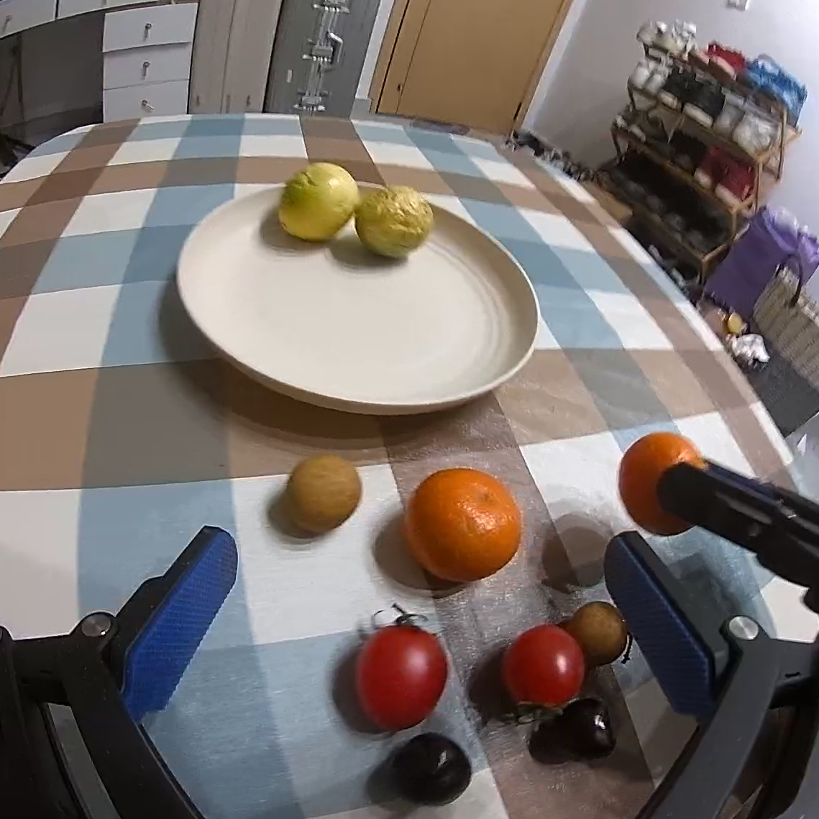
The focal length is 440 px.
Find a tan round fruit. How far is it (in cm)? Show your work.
Pixel: (324, 503)
Endpoints: (288, 478), (354, 512)
Size in pixels = sqrt((354 - 288)^2 + (512 - 478)^2) = 74 px
True size: about 2.9 cm
Depth = focal length * true size / size in pixels = 440 * 2.9 / 74 = 17.2 cm
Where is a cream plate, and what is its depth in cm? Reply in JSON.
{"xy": [360, 327], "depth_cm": 26.2}
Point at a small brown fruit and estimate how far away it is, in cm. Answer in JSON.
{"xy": [597, 633], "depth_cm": 15.6}
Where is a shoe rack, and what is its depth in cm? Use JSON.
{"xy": [705, 147], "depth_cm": 131.7}
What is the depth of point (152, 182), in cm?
32.0
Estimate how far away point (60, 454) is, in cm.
15.9
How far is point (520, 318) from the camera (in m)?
0.28
